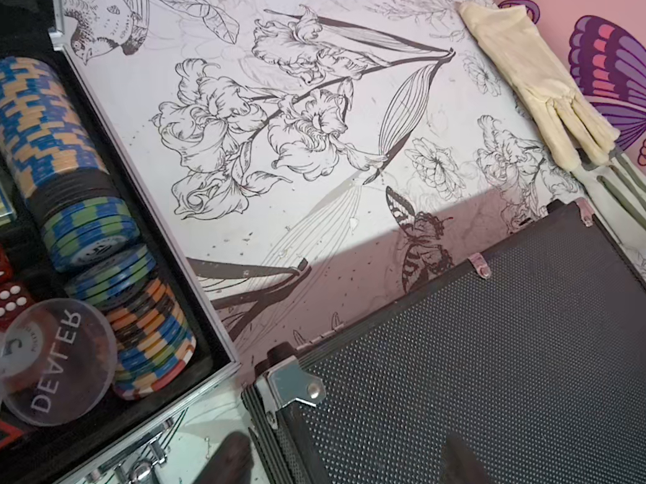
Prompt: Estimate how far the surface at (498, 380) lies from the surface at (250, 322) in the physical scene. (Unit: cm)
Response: around 14.6 centimeters

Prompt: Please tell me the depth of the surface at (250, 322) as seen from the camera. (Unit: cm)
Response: around 25.3 centimeters

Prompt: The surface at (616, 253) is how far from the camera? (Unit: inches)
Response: around 12.5 inches

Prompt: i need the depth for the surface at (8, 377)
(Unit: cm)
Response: around 18.9 centimeters

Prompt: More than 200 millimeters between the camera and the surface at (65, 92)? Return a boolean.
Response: true

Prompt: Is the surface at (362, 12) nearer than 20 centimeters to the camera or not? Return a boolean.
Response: false

